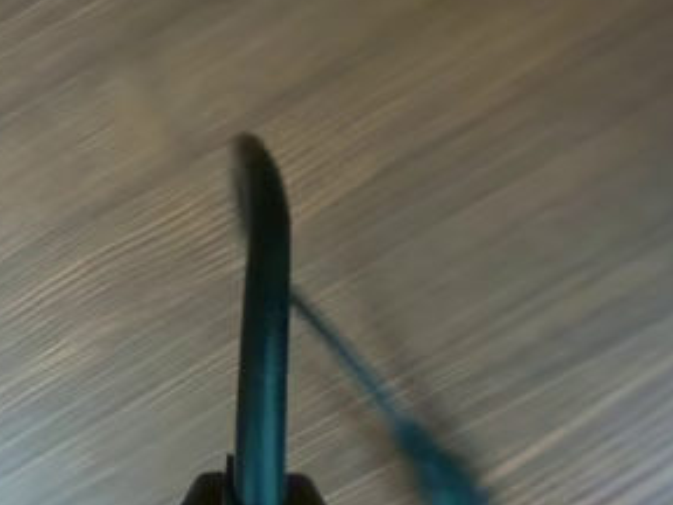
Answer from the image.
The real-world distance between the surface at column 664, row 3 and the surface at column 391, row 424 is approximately 209 millimeters.
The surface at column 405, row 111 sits 318 millimeters from the camera.
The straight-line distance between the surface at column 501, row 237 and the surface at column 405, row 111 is 65 millimeters.
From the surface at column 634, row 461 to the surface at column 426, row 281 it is 102 millimeters.
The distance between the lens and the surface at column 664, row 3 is 329 millimeters.
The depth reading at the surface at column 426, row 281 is 307 millimeters.
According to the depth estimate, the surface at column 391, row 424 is 298 millimeters from the camera.
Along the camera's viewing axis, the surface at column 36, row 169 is 308 millimeters out.
